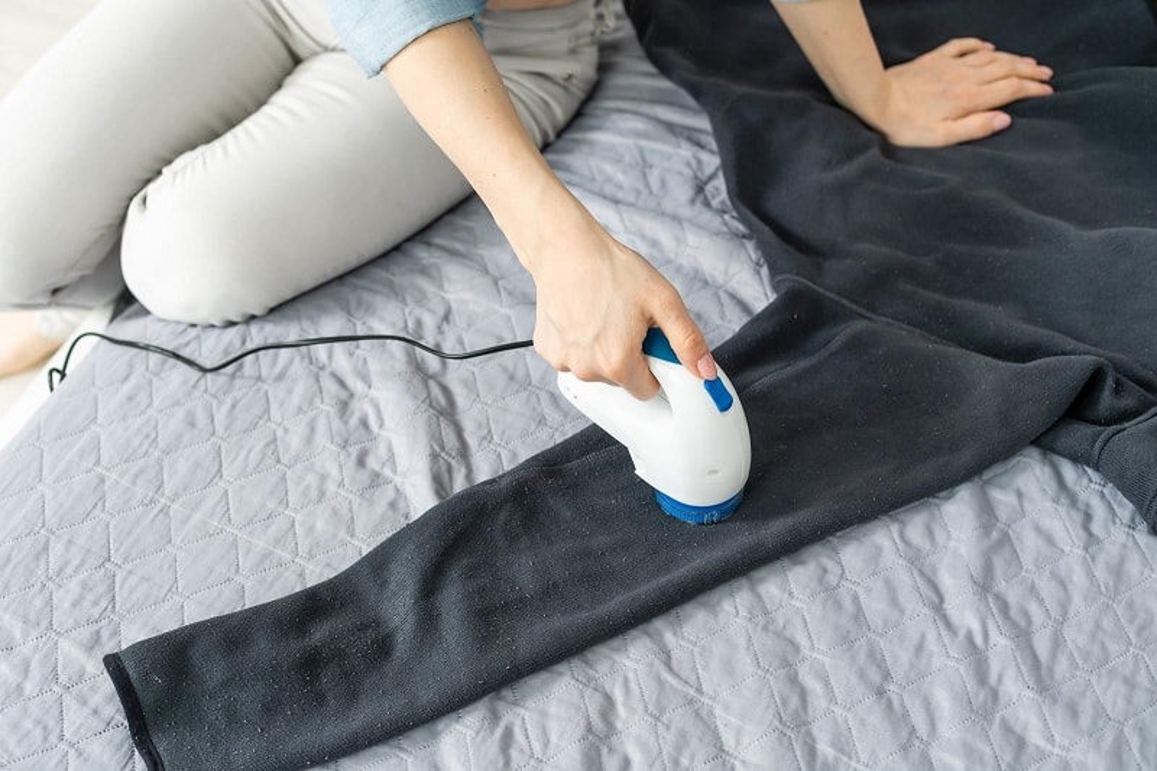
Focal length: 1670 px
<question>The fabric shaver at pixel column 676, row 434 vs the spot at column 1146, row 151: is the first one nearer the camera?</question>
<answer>Yes.</answer>
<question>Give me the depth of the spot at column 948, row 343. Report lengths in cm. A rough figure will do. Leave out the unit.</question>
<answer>127</answer>
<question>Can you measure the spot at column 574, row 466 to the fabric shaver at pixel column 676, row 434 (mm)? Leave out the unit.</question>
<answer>152</answer>
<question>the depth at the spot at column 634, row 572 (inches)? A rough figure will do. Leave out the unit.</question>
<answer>45</answer>
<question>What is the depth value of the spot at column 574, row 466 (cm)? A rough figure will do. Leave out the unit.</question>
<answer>121</answer>
